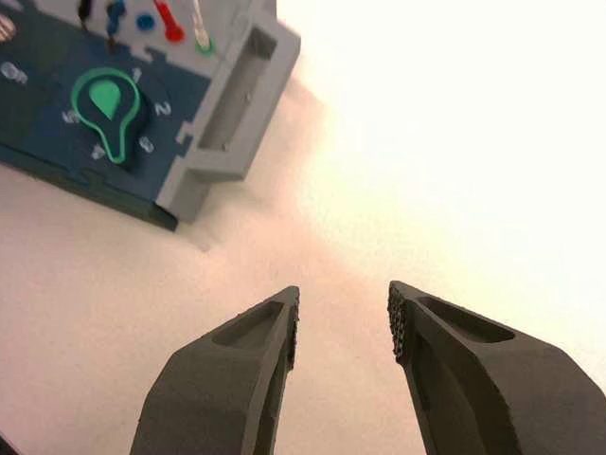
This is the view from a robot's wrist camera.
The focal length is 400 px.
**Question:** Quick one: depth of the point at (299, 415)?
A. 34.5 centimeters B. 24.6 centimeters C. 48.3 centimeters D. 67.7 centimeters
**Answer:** A. 34.5 centimeters

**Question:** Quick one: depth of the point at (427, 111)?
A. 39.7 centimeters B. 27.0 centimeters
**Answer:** A. 39.7 centimeters

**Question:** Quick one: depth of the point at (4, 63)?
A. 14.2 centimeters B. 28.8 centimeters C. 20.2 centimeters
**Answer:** B. 28.8 centimeters

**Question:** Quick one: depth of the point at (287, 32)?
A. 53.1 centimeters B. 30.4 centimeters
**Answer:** B. 30.4 centimeters

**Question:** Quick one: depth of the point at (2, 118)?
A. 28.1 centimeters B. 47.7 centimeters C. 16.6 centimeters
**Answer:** A. 28.1 centimeters

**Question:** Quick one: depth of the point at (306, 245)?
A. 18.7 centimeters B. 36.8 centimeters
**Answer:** B. 36.8 centimeters

